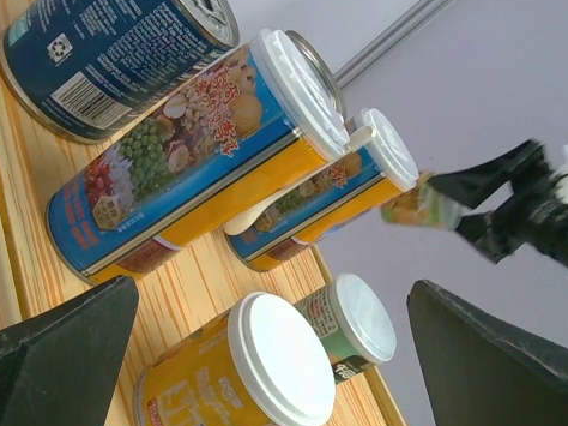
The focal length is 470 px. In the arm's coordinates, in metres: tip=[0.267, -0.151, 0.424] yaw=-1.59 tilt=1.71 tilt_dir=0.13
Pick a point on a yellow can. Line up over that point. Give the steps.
Yellow can: pixel (245, 387)
Where the gripper would land: (90, 405)
Offset right in the picture ≈ 0.032 m
Offset up in the picture ≈ -0.003 m
Picture right, in the arm's axes = (cos(yaw), sin(yaw)) = (cos(-1.59), sin(-1.59)) = (-0.019, -1.000)
Picture up, in the arm's axes = (-sin(yaw), cos(yaw)) = (1.000, -0.019)
Move = offset right * picture right + offset up * picture up = 0.032 * (-0.019, -1.000) + (-0.003) * (1.000, -0.019) = (-0.004, -0.032) m
Target = tip + move = (0.267, -0.151) + (-0.004, -0.032) = (0.263, -0.183) m
Distance to move = sqrt((-0.004)^2 + (-0.032)^2) = 0.032 m
Already lined up (within 0.02 m)? 0.032 >= 0.02, so no
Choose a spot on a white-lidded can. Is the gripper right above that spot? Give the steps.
White-lidded can: pixel (349, 317)
Where the gripper would land: (90, 405)
Offset right in the picture ≈ 0.123 m
Offset up in the picture ≈ 0.091 m
Picture right, in the arm's axes = (cos(yaw), sin(yaw)) = (cos(-1.59), sin(-1.59)) = (-0.019, -1.000)
Picture up, in the arm's axes = (-sin(yaw), cos(yaw)) = (1.000, -0.019)
Move = offset right * picture right + offset up * picture up = 0.123 * (-0.019, -1.000) + 0.091 * (1.000, -0.019) = (0.089, -0.125) m
Target = tip + move = (0.267, -0.151) + (0.089, -0.125) = (0.356, -0.276) m
Distance to move = sqrt(0.089^2 + (-0.125)^2) = 0.153 m
Lined up (within 0.02 m)? 0.153 >= 0.02, so no
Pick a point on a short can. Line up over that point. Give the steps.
Short can: pixel (136, 18)
Where the gripper would land: (90, 405)
Offset right in the picture ≈ -0.080 m (measured in the arm's xy plane; from this camera angle, the point appears right of the landing spot)
Offset up in the picture ≈ 0.130 m
Picture right, in the arm's axes = (cos(yaw), sin(yaw)) = (cos(-1.59), sin(-1.59)) = (-0.019, -1.000)
Picture up, in the arm's axes = (-sin(yaw), cos(yaw)) = (1.000, -0.019)
Move = offset right * picture right + offset up * picture up = -0.080 * (-0.019, -1.000) + 0.130 * (1.000, -0.019) = (0.132, 0.078) m
Target = tip + move = (0.267, -0.151) + (0.132, 0.078) = (0.399, -0.073) m
Distance to move = sqrt(0.132^2 + 0.078^2) = 0.153 m
Already lined up (within 0.02 m)? 0.153 >= 0.02, so no
